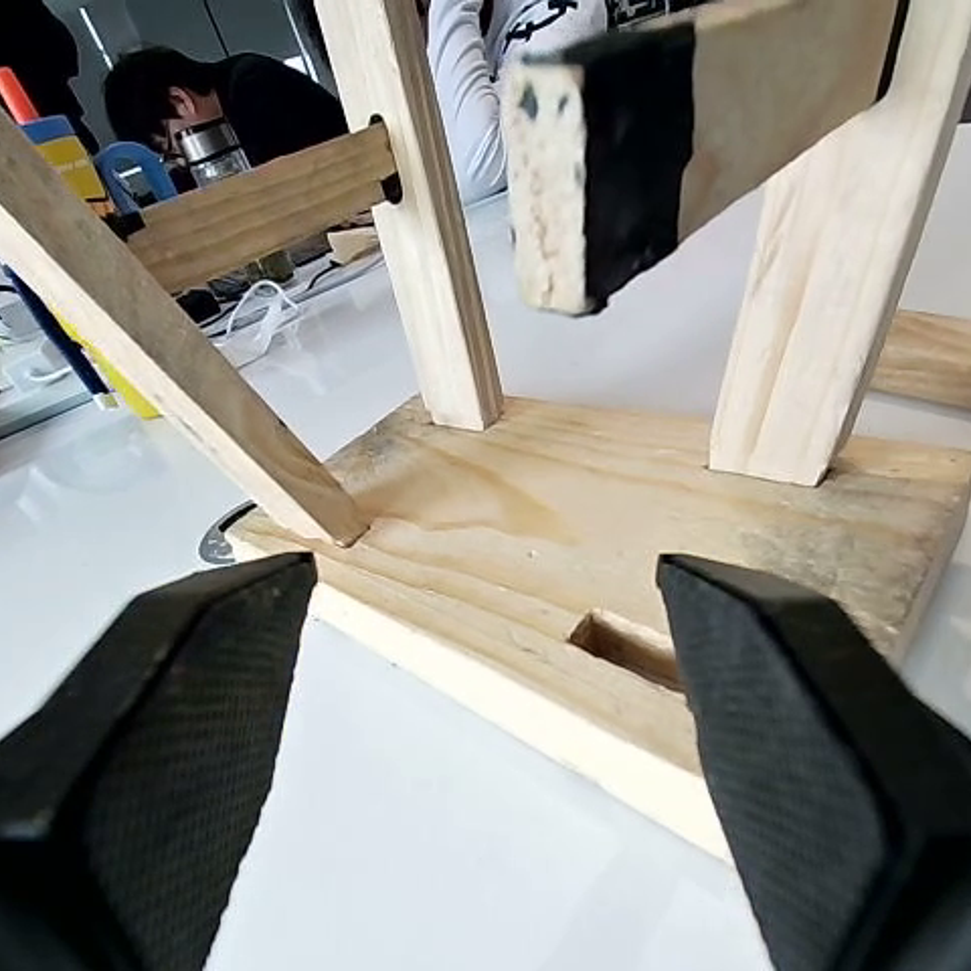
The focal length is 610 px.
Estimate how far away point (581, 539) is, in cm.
19.0
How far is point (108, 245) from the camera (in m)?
0.154
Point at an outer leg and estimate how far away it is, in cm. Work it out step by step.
Location: (844, 213)
Endpoints: (765, 207), (911, 254)
Size in pixels = sqrt((911 - 765)^2 + (254 - 207)^2) = 153 px
Actual size: about 3.4 cm
Distance from the camera = focal length * actual size / size in pixels = 610 * 3.4 / 153 = 13.6 cm
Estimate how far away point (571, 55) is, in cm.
7.0
